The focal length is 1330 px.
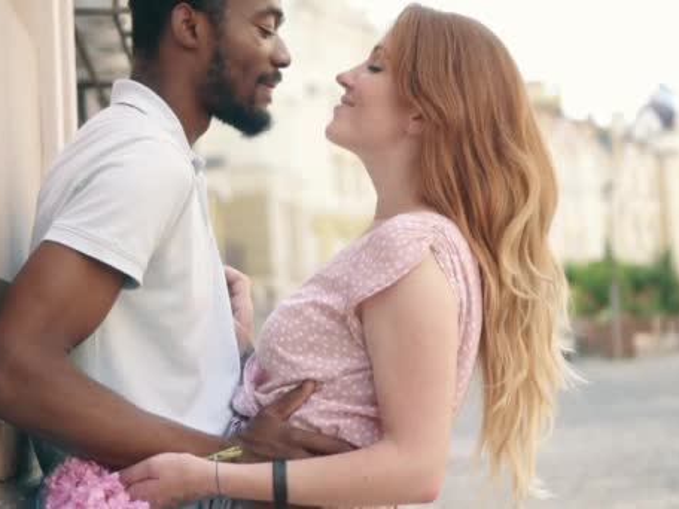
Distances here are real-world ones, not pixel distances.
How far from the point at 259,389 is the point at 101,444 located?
0.38 metres

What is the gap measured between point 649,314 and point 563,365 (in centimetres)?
4442

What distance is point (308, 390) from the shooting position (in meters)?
2.48

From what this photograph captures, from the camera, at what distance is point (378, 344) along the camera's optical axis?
95.1 inches

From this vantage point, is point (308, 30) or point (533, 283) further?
point (308, 30)

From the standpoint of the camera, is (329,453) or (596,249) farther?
(596,249)

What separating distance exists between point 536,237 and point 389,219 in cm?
32

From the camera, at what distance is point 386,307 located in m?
2.42

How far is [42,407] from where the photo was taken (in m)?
2.21

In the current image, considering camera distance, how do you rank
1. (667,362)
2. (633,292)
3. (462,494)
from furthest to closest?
1. (633,292)
2. (667,362)
3. (462,494)

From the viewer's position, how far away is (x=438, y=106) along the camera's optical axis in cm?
266

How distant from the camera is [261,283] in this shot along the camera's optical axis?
1546 inches

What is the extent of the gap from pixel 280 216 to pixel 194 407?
37182 mm

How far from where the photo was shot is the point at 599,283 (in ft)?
149

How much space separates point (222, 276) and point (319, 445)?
43 centimetres

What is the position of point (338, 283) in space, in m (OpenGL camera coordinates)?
(0.00, -0.06, -2.53)

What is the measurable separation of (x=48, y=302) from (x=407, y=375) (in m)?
0.65

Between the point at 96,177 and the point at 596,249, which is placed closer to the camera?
the point at 96,177

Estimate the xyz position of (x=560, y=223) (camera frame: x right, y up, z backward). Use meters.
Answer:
(9.56, 1.32, -57.76)

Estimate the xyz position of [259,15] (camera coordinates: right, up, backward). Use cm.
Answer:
(-18, 55, -304)

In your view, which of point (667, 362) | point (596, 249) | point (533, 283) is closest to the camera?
point (533, 283)

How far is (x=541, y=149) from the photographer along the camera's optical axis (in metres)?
2.72

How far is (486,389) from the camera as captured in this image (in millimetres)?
2720
